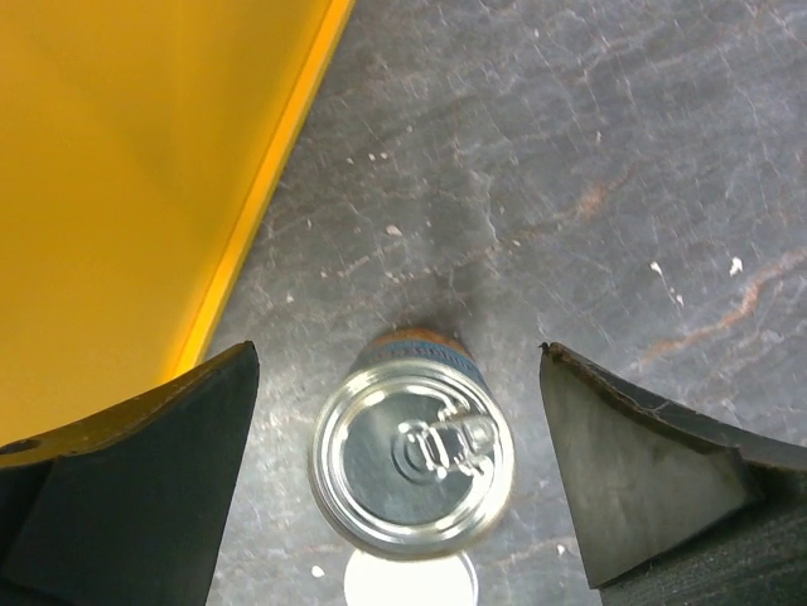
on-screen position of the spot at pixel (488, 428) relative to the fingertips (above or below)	below
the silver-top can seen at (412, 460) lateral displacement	right: 6mm
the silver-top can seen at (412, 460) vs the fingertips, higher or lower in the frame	lower
